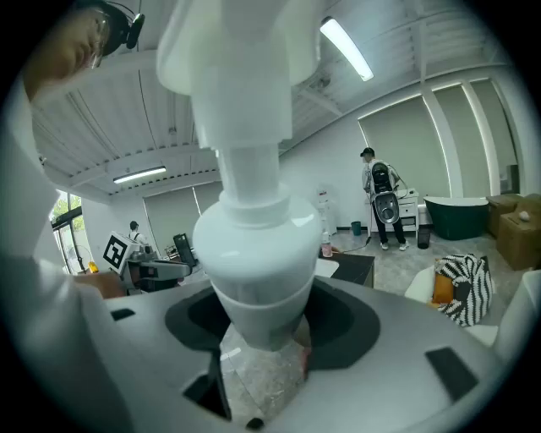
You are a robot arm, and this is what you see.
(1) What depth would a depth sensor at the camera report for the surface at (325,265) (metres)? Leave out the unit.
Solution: 0.76
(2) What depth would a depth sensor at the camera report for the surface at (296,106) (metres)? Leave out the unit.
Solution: 1.98
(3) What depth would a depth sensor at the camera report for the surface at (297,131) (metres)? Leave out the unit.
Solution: 3.03
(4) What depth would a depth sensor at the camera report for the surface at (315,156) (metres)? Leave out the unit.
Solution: 3.18
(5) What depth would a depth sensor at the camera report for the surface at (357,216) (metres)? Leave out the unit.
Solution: 2.70
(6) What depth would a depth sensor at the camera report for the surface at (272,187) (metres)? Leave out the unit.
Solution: 0.04
